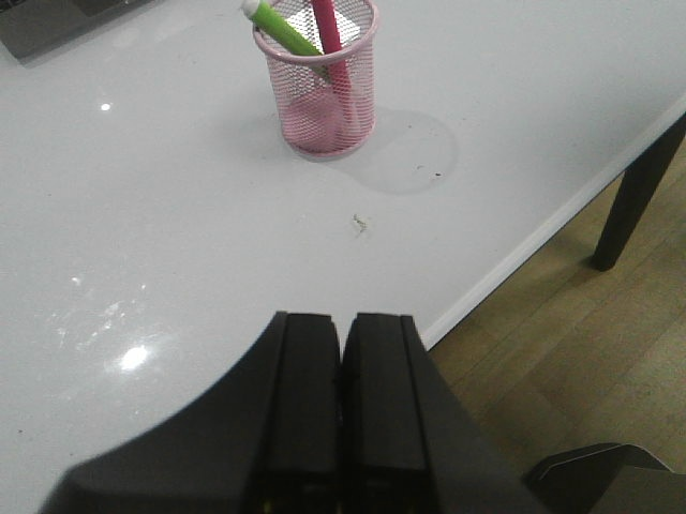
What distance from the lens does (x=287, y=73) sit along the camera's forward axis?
368 millimetres

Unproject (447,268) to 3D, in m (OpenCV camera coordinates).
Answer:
(0.072, 0.024, 0.364)

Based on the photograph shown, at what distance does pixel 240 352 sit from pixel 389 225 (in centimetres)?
13.9

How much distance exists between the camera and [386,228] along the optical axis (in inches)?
15.21

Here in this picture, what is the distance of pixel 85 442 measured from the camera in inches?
12.47

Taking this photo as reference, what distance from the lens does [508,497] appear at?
66 mm

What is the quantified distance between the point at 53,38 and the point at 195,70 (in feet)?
0.539

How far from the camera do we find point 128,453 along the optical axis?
67 mm

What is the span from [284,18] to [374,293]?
0.219m

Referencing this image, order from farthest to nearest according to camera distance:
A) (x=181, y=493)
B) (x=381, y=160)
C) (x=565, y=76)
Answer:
(x=565, y=76) > (x=381, y=160) > (x=181, y=493)

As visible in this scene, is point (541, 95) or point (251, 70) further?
point (251, 70)

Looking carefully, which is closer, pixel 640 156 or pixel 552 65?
pixel 640 156

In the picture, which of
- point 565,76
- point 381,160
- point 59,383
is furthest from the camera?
point 565,76

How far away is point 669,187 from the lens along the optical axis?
126.0 cm

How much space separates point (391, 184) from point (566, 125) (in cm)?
15.2

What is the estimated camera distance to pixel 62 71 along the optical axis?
52.2 centimetres

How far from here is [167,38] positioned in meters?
0.538

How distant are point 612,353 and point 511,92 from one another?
0.798 metres

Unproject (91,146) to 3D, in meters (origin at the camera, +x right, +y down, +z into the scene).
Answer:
(-0.219, -0.076, 0.459)

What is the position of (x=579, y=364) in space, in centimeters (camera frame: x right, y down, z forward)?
(46.5, 26.0, 104.5)

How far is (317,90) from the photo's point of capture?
0.377m

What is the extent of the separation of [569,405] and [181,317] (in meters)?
0.882

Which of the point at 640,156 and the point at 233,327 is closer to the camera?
the point at 233,327
